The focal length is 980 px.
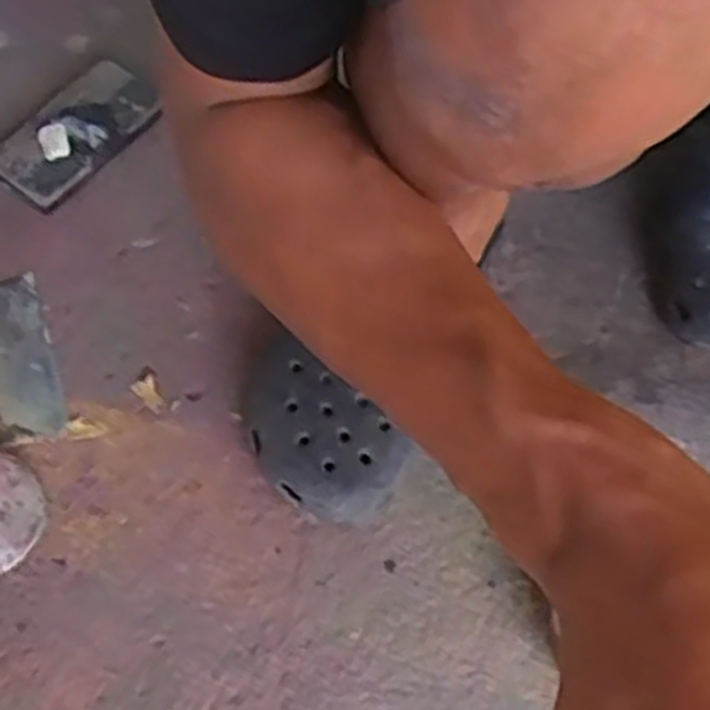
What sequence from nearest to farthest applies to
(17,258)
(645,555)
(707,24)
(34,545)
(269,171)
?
(707,24), (645,555), (269,171), (34,545), (17,258)

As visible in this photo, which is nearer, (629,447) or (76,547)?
(629,447)

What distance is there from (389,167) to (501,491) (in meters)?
0.13

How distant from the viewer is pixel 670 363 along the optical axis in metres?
0.70

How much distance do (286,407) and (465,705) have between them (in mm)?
201

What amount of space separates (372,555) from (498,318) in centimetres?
31.2

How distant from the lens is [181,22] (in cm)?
35.7

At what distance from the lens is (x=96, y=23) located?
2.489 feet

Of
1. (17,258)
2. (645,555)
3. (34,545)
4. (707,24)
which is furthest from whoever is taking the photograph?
(17,258)

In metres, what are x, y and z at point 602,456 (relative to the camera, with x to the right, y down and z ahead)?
(0.070, 0.029, 0.289)

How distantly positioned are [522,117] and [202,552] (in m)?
0.41

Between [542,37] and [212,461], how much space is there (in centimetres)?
43.3

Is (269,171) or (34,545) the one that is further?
(34,545)

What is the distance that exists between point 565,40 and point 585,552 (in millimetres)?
141

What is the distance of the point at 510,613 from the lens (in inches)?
23.63

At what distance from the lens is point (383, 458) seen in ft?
1.94

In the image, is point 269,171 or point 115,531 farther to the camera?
point 115,531

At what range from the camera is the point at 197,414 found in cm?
62.9

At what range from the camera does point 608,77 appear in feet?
0.77

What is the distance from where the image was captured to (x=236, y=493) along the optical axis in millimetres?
613

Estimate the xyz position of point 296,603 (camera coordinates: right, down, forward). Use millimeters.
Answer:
(-35, 149, 588)

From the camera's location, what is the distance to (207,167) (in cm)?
36.9

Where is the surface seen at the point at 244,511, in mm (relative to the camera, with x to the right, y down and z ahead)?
(-69, 98, 609)
